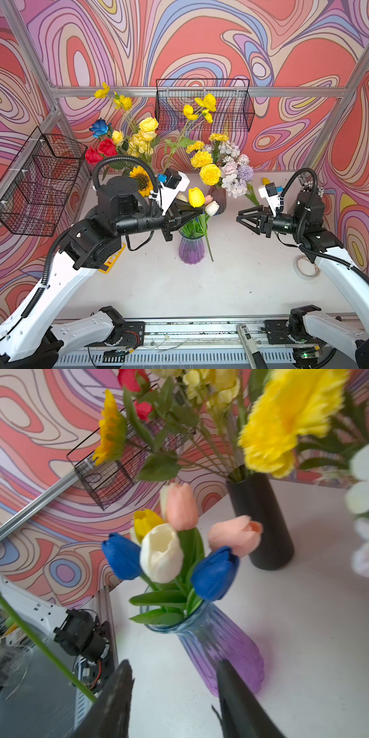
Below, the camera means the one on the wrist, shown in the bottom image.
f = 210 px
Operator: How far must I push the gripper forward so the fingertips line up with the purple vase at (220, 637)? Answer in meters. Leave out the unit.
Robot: 0.143
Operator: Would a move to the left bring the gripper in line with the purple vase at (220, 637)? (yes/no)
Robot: No.
